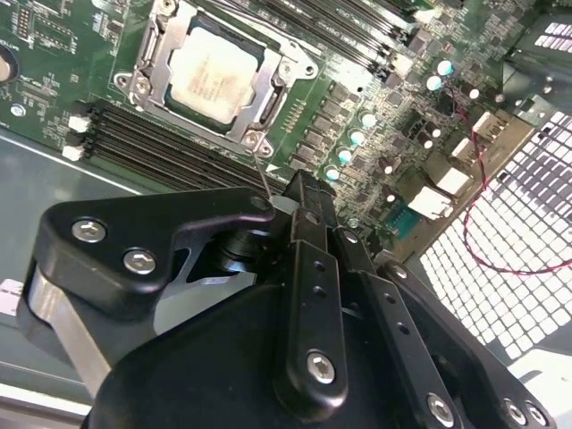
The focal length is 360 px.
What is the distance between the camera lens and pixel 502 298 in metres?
0.166

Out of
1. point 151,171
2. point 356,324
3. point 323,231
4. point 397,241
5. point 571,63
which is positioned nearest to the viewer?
point 356,324

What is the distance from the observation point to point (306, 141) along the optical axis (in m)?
0.226

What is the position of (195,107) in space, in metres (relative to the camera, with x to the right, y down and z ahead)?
(-0.052, -0.061, 0.207)

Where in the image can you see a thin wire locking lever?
[261,174]

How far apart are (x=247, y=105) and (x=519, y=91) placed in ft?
0.519

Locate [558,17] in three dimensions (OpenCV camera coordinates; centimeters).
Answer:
(13.7, -9.8, 17.6)

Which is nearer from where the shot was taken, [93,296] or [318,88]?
[93,296]

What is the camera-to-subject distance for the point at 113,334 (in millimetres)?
65

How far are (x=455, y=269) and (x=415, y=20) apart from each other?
0.137 m

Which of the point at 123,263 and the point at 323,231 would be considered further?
the point at 323,231

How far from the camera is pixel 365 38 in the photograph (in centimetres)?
19.2

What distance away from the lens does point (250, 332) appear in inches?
2.83

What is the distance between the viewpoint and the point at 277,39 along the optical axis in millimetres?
193

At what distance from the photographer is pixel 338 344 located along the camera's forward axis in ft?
0.227

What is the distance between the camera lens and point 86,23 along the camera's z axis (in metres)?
0.189

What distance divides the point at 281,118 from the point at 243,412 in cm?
18.6

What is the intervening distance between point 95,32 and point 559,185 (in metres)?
0.249

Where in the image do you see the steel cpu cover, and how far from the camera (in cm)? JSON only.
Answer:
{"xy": [154, 67], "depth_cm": 19.6}
